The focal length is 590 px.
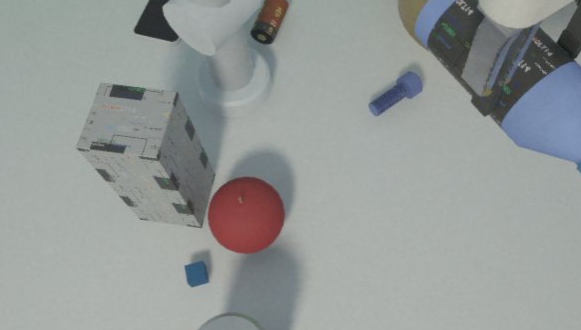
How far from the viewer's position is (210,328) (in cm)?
53.4

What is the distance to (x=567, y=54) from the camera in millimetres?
378

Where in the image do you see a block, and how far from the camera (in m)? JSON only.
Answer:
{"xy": [197, 274], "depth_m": 0.648}

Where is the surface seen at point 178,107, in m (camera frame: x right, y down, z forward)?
(-0.104, -0.054, 0.555)

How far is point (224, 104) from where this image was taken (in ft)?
2.364

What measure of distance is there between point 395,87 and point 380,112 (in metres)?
0.037

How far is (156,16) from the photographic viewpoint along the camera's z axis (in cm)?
81.6

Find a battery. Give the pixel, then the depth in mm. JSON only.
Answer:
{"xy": [270, 19], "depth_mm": 771}

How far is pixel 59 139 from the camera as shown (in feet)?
2.475

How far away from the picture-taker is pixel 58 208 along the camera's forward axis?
715 mm

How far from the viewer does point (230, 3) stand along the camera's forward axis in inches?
23.45

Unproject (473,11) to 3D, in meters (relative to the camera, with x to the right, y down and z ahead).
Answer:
(0.124, -0.104, 0.390)

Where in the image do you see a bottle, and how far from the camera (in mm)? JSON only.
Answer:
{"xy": [536, 91], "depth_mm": 364}

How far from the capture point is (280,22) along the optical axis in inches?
30.81

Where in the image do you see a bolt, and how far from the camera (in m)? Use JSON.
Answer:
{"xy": [397, 93], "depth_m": 0.720}
